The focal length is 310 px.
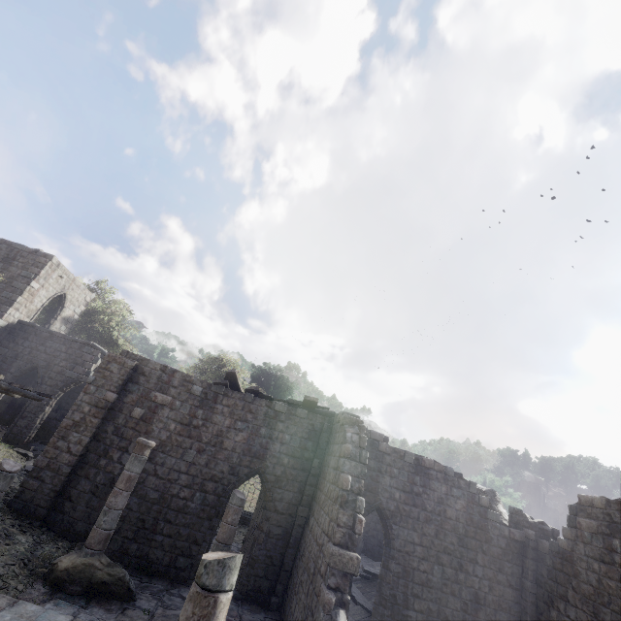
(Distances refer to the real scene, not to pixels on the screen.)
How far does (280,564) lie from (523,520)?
421 inches

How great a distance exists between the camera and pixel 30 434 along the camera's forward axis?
17.8 meters

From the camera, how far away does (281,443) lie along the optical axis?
44.3ft

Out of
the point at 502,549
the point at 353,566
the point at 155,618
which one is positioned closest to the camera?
the point at 353,566

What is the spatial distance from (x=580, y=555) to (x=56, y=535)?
18840 mm

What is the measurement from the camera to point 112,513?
30.2 feet

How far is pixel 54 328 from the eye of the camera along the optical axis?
77.1 ft

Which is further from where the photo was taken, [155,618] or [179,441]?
[179,441]

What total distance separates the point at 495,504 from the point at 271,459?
1232cm

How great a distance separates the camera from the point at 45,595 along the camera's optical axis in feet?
26.0

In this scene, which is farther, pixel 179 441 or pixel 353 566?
pixel 179 441

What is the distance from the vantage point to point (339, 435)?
11.5 meters

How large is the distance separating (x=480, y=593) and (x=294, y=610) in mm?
8220

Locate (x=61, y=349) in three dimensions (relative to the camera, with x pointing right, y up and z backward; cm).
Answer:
(-1594, -252, -1989)

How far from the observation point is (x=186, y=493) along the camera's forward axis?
40.2 ft

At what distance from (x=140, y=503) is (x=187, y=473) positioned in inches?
72.9

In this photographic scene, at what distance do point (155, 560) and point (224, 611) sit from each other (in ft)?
34.2

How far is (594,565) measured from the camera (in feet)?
35.2

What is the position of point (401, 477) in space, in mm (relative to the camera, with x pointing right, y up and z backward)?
(3997, -7374, -13680)

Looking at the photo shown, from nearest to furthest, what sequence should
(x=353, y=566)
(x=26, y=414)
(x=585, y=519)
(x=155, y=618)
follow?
(x=353, y=566), (x=155, y=618), (x=585, y=519), (x=26, y=414)

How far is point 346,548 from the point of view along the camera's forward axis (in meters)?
7.97

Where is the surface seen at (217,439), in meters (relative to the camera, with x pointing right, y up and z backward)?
(-3.95, -5.48, -13.23)

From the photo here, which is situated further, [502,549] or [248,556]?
[502,549]
